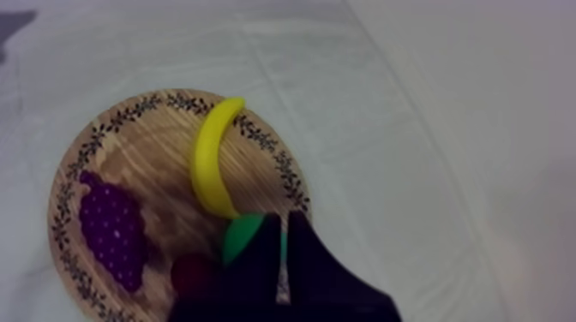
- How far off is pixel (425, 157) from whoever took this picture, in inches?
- 18.5 inches
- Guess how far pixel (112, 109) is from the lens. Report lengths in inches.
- 13.8 inches
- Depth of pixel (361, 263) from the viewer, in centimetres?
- 39.1 centimetres
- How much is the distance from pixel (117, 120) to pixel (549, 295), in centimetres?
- 68.2 centimetres
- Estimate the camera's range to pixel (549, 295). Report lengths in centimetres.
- 39.9 centimetres
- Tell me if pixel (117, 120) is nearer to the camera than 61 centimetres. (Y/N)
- Y
